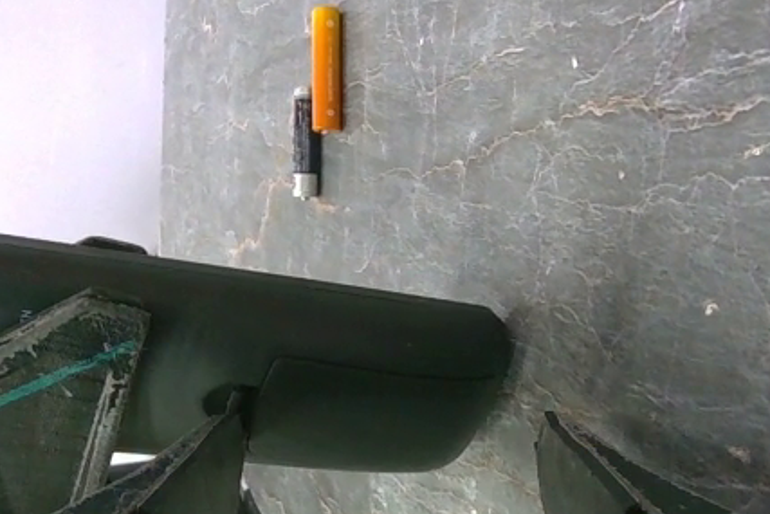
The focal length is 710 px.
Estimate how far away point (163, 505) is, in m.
0.10
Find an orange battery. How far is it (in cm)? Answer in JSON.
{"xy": [325, 17], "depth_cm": 24.8}
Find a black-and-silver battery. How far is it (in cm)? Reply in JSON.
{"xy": [305, 143], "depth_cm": 27.3}
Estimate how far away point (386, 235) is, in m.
0.23
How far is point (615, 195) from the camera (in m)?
0.14
